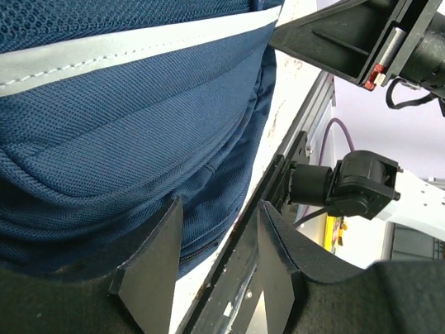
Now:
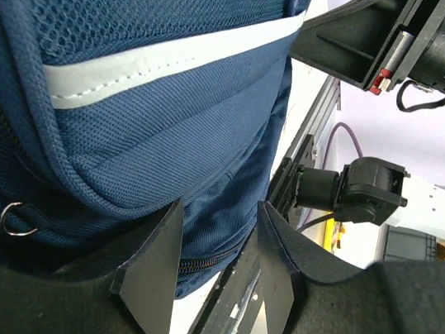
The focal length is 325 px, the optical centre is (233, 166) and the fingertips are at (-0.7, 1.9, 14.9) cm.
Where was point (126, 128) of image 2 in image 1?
[63, 118]
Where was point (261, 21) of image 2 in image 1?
[220, 15]
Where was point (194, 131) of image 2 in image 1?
[148, 122]
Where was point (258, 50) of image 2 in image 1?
[216, 44]
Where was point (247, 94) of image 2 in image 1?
[210, 88]
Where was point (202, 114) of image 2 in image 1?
[156, 106]
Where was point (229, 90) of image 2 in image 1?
[185, 83]
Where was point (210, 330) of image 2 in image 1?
[202, 328]
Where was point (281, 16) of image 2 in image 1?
[246, 10]
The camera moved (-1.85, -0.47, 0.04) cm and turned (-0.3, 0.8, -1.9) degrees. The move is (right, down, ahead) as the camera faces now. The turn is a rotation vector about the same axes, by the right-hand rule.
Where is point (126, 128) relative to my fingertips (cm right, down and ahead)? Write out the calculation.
Same point in image 1: (63, 118)
Lens distortion: small
Corrected for the turn = (63, 118) rotated by (0.3, -0.8, 1.9) degrees = (59, 110)
Parallax in x = 59 - 126 = -67 px
Pixels from centre = 59 - 233 = -174 px
Depth = (focal length × move right - pixels from centre × move ahead) / parallax = (325 × (-1.85) - (-174) × 0.04) / (-67) = (-601.25 - (-6.96)) / (-67) = -594.29 / (-67) = 8.9 cm
Right of the camera = (x - centre x) × depth / focal length = (126 - 233) × 8.9 / 325 = -2.9 cm
Down from the camera = (y - centre y) × depth / focal length = (128 - 166) × 8.9 / 325 = -1.0 cm
Offset = (right, down, depth) - fingertips = (-2.9, -1.0, 8.9) - (-0.7, 1.9, 14.9) = (-2.2, -2.9, -6.0) cm
Between the fingers? no
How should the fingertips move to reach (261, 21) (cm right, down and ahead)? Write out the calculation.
Same point in image 1: (220, 15)
Lens distortion: small
Corrected for the turn = (220, 15) rotated by (0.3, -0.8, 1.9) degrees = (220, 12)
Parallax in x = 220 - 261 = -41 px
Pixels from centre = 220 - 233 = -13 px
Depth = (focal length × move right - pixels from centre × move ahead) / parallax = (325 × (-1.85) - (-13) × 0.04) / (-41) = (-601.25 - (-0.52)) / (-41) = -600.73 / (-41) = 14.7 cm
Right of the camera = (x - centre x) × depth / focal length = (261 - 233) × 14.7 / 325 = 1.3 cm
Down from the camera = (y - centre y) × depth / focal length = (21 - 166) × 14.7 / 325 = -6.6 cm
Offset = (right, down, depth) - fingertips = (1.3, -6.6, 14.7) - (-0.7, 1.9, 14.9) = (2.0, -8.5, -0.2) cm
Between the fingers? no
